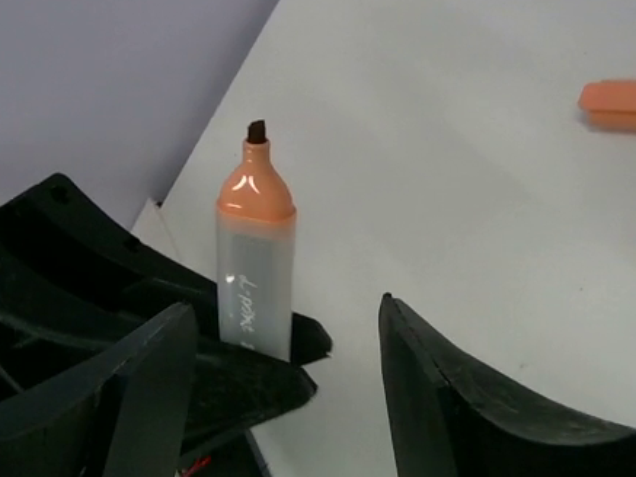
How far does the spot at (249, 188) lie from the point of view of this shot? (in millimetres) 150
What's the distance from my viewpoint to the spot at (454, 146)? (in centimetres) 35.9
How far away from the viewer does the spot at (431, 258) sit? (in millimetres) 350
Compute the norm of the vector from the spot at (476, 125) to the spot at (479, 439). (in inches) 12.2
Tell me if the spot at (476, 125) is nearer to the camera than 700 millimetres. Yes
